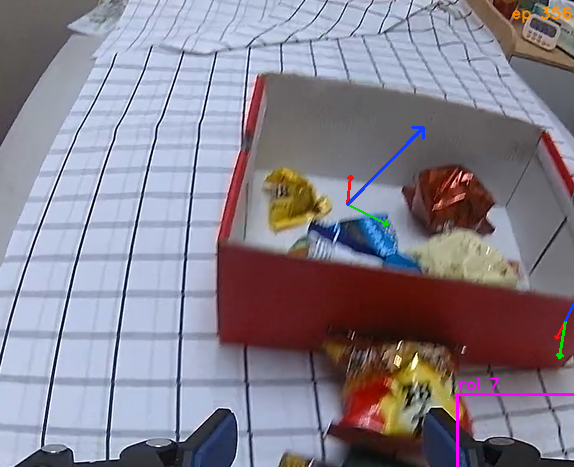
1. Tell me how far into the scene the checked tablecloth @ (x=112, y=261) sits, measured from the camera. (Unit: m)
Roughly 0.384 meters from the viewpoint.
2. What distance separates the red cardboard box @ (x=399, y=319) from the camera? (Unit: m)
That's 0.298 meters.
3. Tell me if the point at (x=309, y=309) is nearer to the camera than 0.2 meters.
Nope
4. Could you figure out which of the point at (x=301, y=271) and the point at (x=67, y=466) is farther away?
The point at (x=301, y=271) is further away.
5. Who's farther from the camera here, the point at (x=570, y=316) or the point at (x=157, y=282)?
That would be the point at (x=157, y=282).
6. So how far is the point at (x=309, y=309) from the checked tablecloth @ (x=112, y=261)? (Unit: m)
0.184 meters
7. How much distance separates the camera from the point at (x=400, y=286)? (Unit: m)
I'd estimate 0.272 meters.
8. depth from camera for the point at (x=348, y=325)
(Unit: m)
The depth is 0.307 meters.
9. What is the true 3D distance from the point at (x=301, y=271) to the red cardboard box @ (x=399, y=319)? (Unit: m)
0.078 meters or so.
